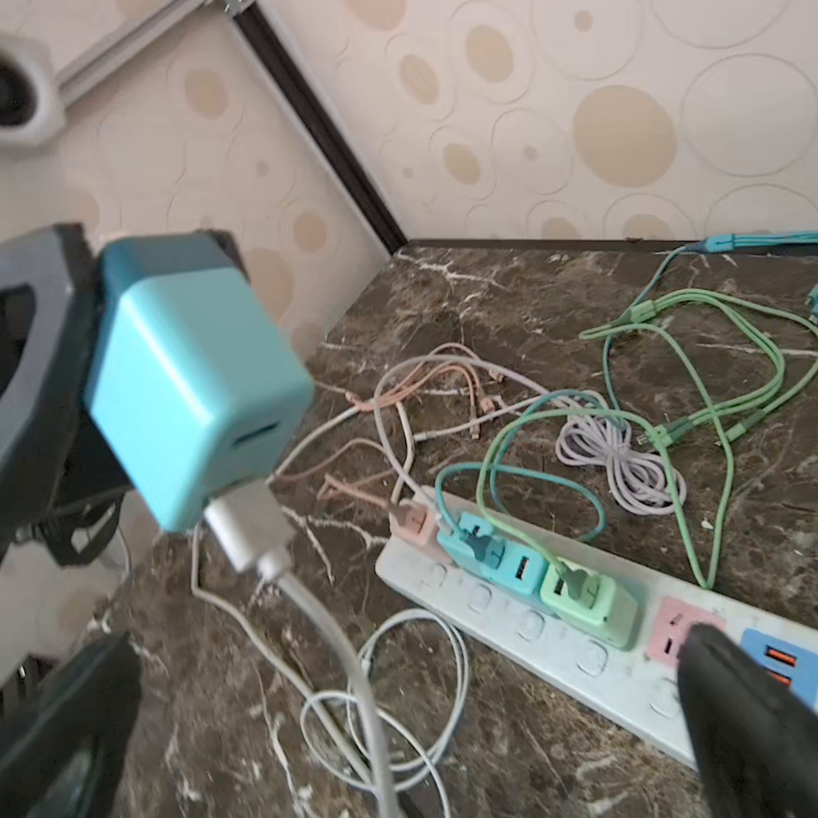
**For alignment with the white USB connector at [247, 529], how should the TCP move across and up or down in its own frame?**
31 mm to the left and 6 mm up, roughly.

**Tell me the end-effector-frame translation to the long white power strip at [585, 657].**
In the gripper frame, the offset from the fingertips to the long white power strip at [585, 657] is 104 mm to the right, 208 mm down and 145 mm forward.

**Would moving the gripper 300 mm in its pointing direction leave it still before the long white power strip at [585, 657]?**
No

